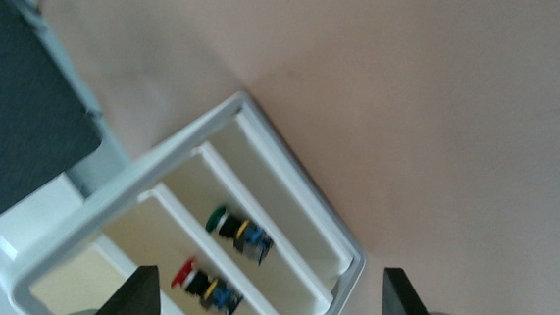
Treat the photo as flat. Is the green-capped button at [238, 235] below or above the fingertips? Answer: In the photo, the green-capped button at [238, 235] is above the fingertips.
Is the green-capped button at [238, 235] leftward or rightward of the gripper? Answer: Looks like left.
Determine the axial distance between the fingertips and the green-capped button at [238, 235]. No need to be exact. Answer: Approx. 27 centimeters.
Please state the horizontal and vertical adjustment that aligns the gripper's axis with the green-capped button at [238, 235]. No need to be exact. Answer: Shift 5 centimeters left and 6 centimeters down.
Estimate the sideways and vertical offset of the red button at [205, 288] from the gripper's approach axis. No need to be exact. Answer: You'd move 9 centimeters left and 12 centimeters down.
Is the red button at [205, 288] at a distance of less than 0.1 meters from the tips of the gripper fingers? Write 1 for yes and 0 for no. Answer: 0
